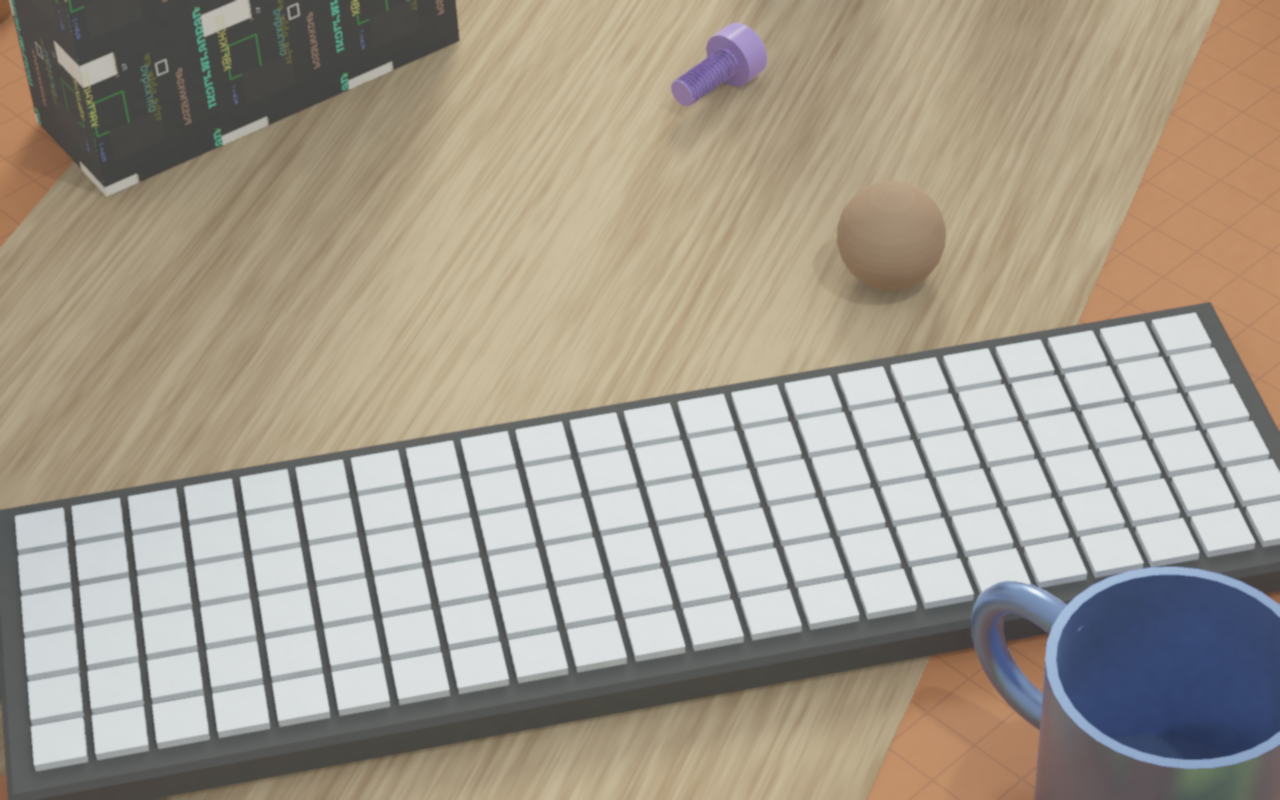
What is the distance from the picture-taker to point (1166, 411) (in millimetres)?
1013

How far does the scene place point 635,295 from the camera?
1093 mm

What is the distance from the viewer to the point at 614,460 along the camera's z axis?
3.301 ft

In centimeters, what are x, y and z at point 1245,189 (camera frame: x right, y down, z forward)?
(22.9, -8.0, 112.4)

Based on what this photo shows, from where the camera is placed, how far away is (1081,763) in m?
0.845

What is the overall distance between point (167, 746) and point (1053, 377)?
0.329m

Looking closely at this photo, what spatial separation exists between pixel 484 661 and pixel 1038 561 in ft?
0.599

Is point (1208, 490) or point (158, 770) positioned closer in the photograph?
point (158, 770)

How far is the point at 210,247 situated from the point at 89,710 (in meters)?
0.242

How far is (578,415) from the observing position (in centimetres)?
102.7

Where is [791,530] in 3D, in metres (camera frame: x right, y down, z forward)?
(0.050, 0.043, 0.979)

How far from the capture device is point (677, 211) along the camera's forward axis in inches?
44.38

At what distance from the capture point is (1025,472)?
99.4 centimetres

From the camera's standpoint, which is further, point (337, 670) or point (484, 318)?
point (484, 318)

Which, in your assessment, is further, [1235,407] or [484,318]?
[484,318]

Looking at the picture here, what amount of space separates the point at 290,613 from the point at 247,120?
276 millimetres

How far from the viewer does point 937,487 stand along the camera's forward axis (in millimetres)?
995
